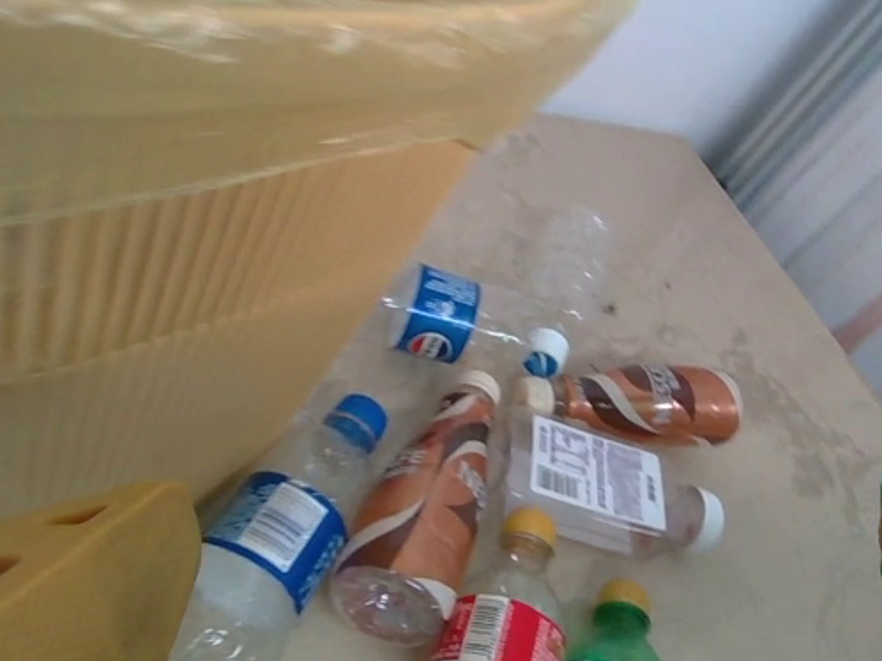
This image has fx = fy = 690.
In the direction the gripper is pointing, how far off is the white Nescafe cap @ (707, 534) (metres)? 0.242 m
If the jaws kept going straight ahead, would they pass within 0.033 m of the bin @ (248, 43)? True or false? false
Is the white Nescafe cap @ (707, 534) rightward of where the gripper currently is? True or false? true
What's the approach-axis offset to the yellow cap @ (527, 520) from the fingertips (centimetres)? 20.3 cm
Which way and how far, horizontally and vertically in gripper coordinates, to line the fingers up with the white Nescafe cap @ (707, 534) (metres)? right: 0.112 m, down: 0.278 m
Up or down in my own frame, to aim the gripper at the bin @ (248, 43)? up
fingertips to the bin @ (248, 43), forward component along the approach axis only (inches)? 1.6 in
